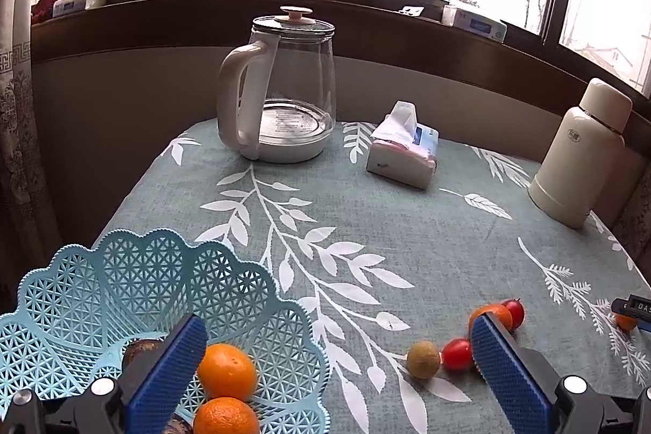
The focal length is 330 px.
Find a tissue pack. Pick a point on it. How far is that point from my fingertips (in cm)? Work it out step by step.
Where the fingertips would meet: at (335, 310), depth ≈ 13.1 cm
Tissue pack: at (403, 147), depth ≈ 43.4 cm
Ahead = object depth - fingertip depth = 43.4 - 13.1 = 30.3 cm
Right of the fingertips ≈ 9.1 cm
Down from the fingertips ≈ -13.9 cm
Distance = √(ahead² + right² + down²) = √(30.3² + 9.1² + (-13.9)²) = 34.6 cm
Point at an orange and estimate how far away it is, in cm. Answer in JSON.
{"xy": [224, 423], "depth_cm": 14.5}
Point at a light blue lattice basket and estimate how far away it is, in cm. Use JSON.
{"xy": [80, 309], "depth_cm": 18.4}
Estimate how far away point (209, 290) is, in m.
0.24
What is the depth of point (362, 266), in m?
0.32
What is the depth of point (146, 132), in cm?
67.9
